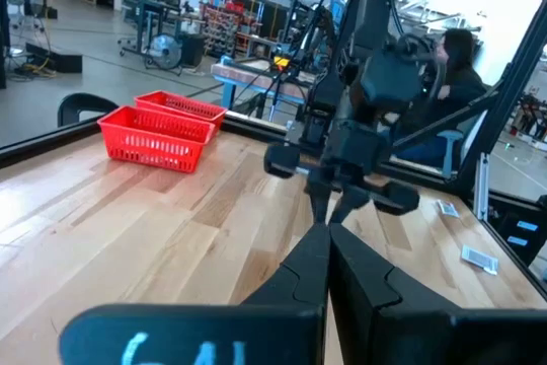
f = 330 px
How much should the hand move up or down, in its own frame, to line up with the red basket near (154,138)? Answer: 4.4 cm down
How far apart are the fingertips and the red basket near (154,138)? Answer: 44.8 cm
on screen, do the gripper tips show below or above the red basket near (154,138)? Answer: below
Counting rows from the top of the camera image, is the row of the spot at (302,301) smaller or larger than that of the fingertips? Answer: larger
